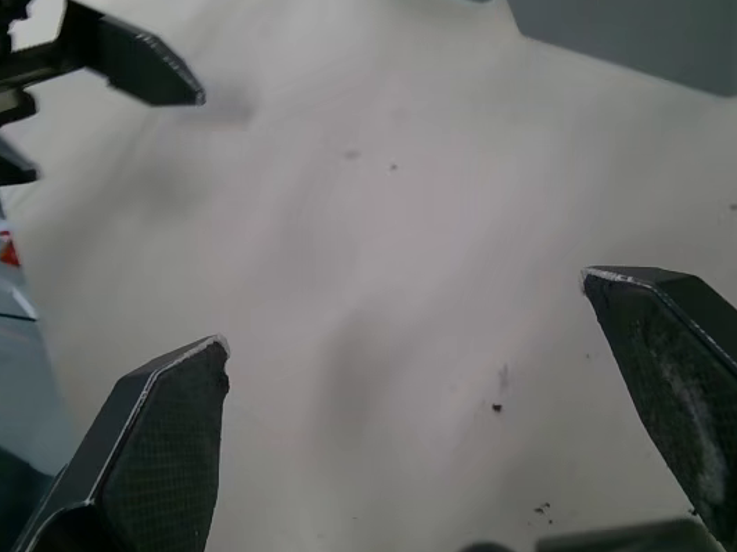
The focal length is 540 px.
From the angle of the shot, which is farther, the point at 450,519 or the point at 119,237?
the point at 119,237

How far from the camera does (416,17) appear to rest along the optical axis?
20.9 centimetres

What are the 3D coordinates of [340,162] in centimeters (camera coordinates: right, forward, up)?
(-1.0, 18.6, 3.9)

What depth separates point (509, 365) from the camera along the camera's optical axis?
0.128 metres

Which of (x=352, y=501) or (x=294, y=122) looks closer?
(x=352, y=501)

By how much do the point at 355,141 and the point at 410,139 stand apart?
0.021 meters

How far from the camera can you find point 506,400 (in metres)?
0.124

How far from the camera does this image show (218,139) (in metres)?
0.221

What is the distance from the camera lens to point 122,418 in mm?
70

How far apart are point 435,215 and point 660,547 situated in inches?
4.70

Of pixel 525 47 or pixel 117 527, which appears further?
pixel 525 47

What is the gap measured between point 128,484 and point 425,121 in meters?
0.146

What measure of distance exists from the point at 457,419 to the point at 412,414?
0.038 feet

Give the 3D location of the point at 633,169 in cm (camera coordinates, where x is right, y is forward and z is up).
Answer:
(6.8, 13.9, 2.7)

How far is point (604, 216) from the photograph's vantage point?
0.446ft

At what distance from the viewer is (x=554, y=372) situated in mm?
123

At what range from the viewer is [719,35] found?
126 mm

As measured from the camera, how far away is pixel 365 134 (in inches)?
7.39

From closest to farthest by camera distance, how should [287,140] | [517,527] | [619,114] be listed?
1. [517,527]
2. [619,114]
3. [287,140]

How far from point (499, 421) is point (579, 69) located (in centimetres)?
10.9

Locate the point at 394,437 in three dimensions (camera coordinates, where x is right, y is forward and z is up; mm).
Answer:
(6, 130, -39)

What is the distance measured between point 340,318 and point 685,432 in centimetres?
9.5

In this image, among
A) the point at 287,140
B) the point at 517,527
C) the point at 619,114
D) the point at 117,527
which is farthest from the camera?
the point at 287,140
